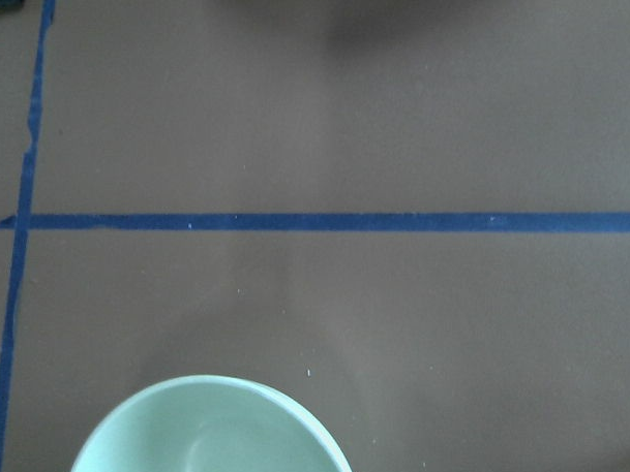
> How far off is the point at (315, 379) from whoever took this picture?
0.249 metres
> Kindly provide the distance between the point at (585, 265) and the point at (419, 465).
0.126 metres
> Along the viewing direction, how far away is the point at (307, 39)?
0.272 metres
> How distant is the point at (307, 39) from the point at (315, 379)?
0.189 metres
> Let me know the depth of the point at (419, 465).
0.234 metres
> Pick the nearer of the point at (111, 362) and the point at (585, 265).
The point at (585, 265)
